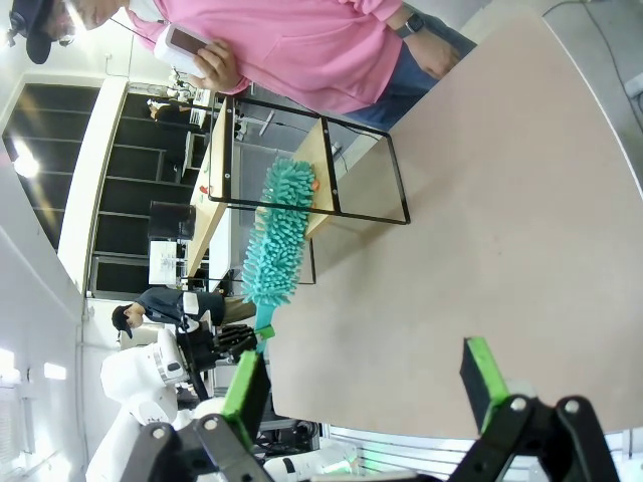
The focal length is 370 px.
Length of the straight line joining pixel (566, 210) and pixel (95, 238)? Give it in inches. 182.5 inches
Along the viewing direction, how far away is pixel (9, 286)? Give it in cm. 225.8 centimeters
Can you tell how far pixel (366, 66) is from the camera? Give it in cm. 65.9 centimeters
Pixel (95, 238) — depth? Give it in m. 3.925 meters
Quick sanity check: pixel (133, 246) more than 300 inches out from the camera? no
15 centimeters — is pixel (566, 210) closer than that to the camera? no
